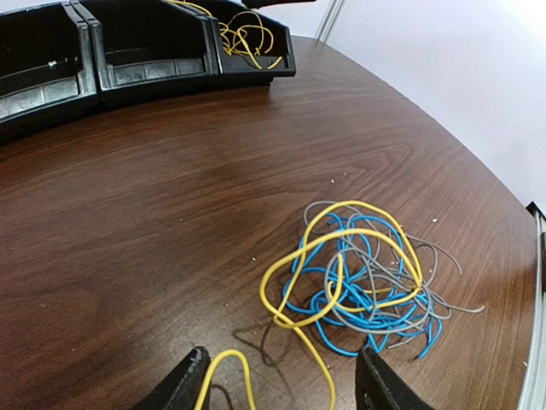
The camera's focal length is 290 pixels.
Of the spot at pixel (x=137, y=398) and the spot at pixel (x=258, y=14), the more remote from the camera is the spot at pixel (x=258, y=14).
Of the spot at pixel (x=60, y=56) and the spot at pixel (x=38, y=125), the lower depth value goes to the spot at pixel (x=38, y=125).
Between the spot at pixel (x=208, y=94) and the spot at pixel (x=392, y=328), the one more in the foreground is the spot at pixel (x=392, y=328).
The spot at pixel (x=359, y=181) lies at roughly 271 mm from the camera.
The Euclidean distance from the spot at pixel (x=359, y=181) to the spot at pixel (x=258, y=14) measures 261 mm.
